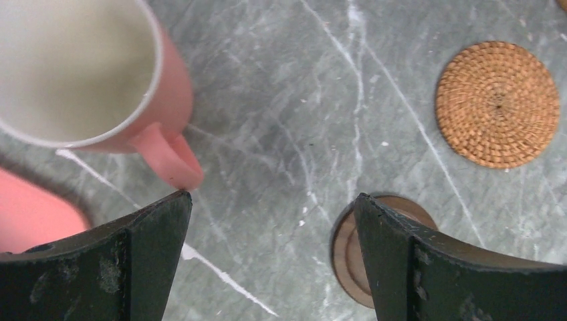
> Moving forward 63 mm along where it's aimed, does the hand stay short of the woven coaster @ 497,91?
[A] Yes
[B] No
A
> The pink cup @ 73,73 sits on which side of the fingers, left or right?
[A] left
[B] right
A
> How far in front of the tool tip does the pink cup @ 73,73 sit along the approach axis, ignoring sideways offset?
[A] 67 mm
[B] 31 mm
A
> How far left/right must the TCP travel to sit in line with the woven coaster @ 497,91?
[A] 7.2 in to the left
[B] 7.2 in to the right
B
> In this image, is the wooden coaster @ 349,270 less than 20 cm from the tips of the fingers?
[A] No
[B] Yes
B
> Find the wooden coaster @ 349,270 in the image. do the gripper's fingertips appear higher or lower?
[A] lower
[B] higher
B
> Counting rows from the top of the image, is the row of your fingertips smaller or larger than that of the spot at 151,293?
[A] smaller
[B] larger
A
